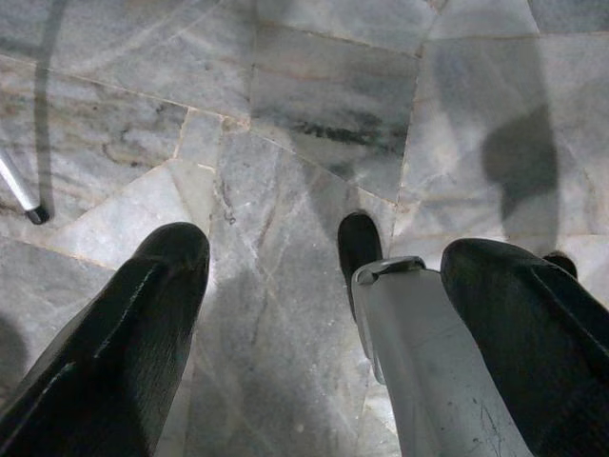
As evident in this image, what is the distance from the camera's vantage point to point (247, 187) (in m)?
0.635

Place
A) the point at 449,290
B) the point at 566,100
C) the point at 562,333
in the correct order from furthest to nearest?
the point at 566,100, the point at 449,290, the point at 562,333

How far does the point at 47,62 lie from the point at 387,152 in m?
0.584

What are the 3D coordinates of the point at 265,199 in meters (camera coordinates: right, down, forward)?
(-0.070, -0.049, 0.636)

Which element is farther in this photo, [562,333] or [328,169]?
[328,169]

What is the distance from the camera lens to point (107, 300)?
63 mm

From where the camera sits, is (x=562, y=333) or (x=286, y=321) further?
(x=286, y=321)

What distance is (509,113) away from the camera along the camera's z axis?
0.617m

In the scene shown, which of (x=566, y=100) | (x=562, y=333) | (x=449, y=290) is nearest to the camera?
(x=562, y=333)

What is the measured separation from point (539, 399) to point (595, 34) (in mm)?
750

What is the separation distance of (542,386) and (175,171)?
0.638 meters

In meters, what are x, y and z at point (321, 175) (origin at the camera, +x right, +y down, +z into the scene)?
(0.022, -0.087, 0.629)

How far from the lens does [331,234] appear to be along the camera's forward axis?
0.636m

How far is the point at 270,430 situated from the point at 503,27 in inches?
30.33

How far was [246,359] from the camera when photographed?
2.147 ft

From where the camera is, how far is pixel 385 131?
0.623 meters

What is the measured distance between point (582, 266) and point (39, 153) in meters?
0.924

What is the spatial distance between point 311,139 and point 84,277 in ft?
1.488

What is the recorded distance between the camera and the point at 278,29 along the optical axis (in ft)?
2.014

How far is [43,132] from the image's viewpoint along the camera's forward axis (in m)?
0.645

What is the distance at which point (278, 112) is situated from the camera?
0.623 m

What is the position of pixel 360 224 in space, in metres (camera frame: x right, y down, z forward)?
(0.085, -0.008, 0.621)
